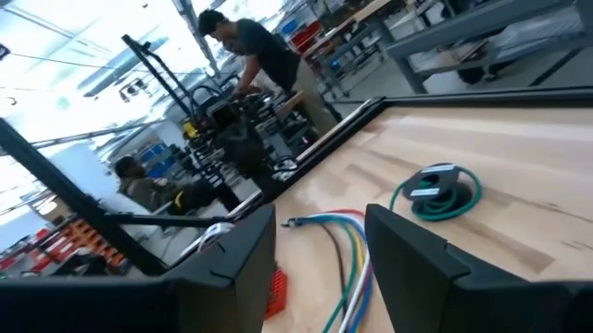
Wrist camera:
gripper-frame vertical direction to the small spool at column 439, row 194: Down
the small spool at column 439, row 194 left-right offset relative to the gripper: Right: 0.147 m
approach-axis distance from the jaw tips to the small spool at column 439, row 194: 0.198 m
